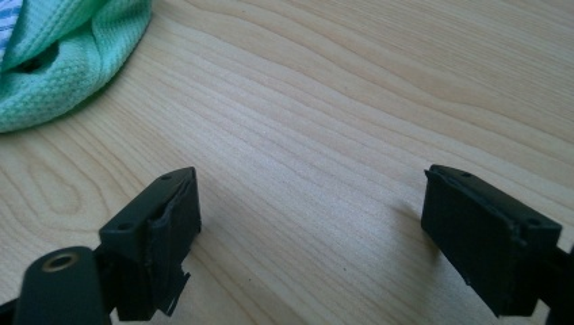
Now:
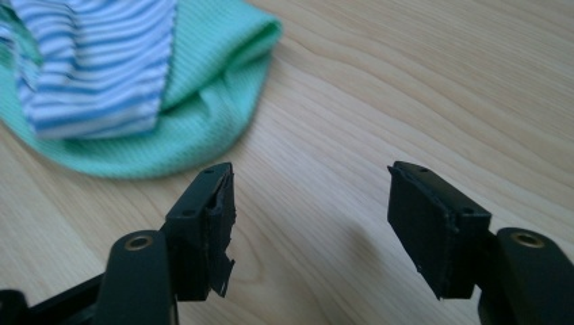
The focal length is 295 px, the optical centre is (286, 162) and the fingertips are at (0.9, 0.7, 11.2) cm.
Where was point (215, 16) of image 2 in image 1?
out of view
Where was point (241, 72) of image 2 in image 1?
[113, 27]
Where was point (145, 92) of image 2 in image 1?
out of view
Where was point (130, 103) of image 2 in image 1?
out of view
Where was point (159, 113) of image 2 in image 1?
[8, 67]
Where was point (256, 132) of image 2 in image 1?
[126, 84]
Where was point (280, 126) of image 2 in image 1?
[153, 78]
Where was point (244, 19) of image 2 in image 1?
out of view
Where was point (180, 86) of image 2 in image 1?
[32, 38]
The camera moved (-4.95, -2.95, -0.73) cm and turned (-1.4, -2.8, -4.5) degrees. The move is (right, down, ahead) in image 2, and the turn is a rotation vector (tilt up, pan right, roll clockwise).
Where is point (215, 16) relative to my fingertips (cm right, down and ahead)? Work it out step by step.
Same point in image 1: out of view, so can't triangulate
Estimated depth ~ 14.7 cm
Right of the camera = (x - centre x) * depth / focal length = (215 - 286) * 14.7 / 295 = -3.5 cm
Down from the camera = (y - centre y) * depth / focal length = (16 - 162) * 14.7 / 295 = -7.3 cm
Offset = (right, down, depth) - fingertips = (-3.5, -7.3, 14.7) - (0.9, 0.7, 11.2) = (-4.4, -8.0, 3.5) cm
Between the fingers? no
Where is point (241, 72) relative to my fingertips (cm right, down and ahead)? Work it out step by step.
Same point in image 1: (113, 27)
Lens distortion: small
Corrected for the turn = (113, 27) rotated by (1.4, 2.8, 4.5) degrees = (141, 9)
Shift in x = 141 - 241 = -100 px
Pixels from centre = 141 - 286 = -145 px
Depth = (focal length * move right - pixels from centre * move ahead) / shift = (295 * (-4.95) - (-145) * (-0.73)) / (-100) = (-1460.25 - 105.85) / (-100) = -1566.1 / (-100) = 15.7 cm
Right of the camera = (x - centre x) * depth / focal length = (241 - 286) * 15.7 / 295 = -2.4 cm
Down from the camera = (y - centre y) * depth / focal length = (72 - 162) * 15.7 / 295 = -4.8 cm
Offset = (right, down, depth) - fingertips = (-2.4, -4.8, 15.7) - (0.9, 0.7, 11.2) = (-3.3, -5.5, 4.5) cm
Between the fingers? no
